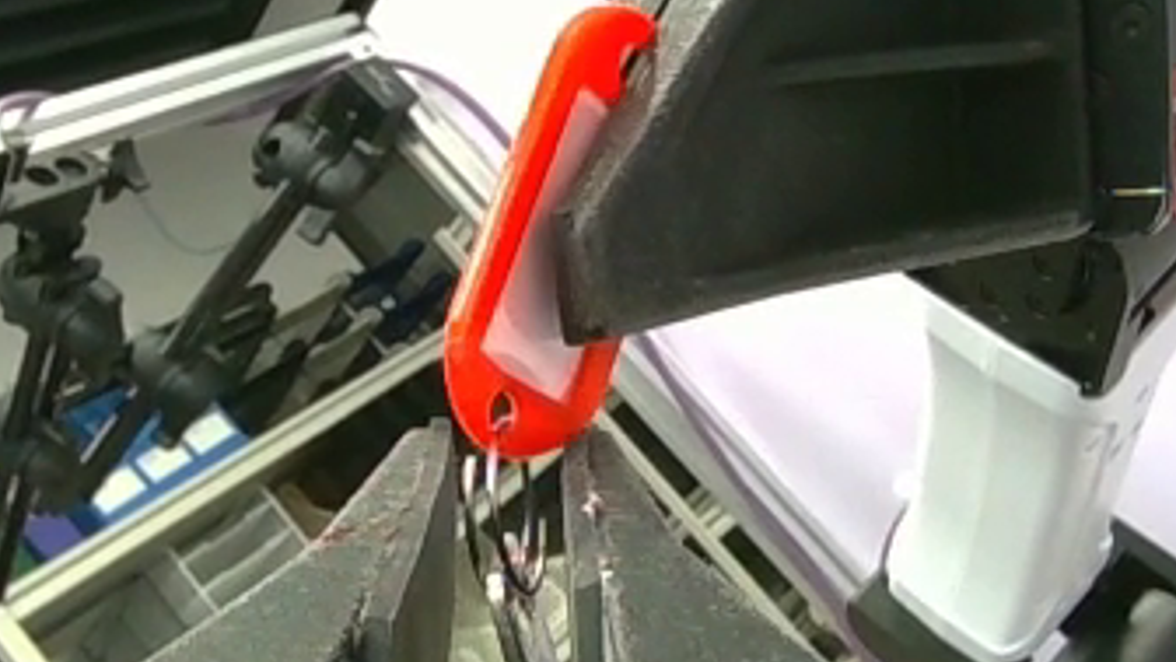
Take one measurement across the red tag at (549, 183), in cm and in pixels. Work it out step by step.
Real span ≈ 4.4 cm
Edge pixels: (519, 457), (567, 26)
Span in the image = √((567 - 519)² + (457 - 26)²) = 434 px
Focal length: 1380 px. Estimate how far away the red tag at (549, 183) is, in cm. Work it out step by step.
Depth = focal length · real span / span in the image = 1380 · 4.4 / 434 = 14.0 cm
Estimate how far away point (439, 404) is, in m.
2.854
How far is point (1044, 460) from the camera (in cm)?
36.3
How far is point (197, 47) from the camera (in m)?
3.458
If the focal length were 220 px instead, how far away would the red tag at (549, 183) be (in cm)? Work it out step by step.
Depth = focal length · real span / span in the image = 220 · 4.4 / 434 = 2.2 cm
